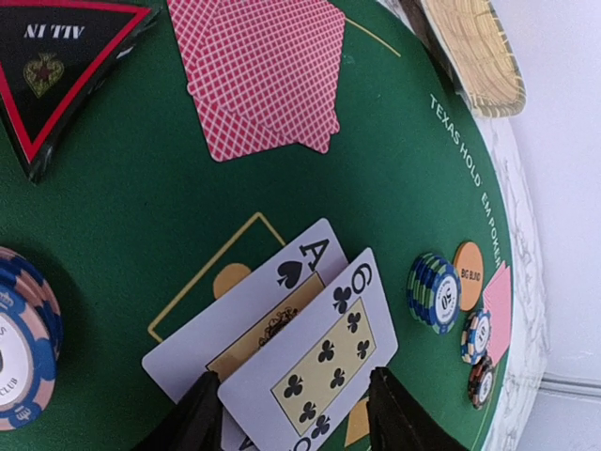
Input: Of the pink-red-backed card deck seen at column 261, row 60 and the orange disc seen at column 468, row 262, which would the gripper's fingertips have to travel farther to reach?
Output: The orange disc
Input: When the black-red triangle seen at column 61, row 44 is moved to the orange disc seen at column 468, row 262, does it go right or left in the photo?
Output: Right
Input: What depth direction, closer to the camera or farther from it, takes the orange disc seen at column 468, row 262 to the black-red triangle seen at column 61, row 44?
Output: Closer
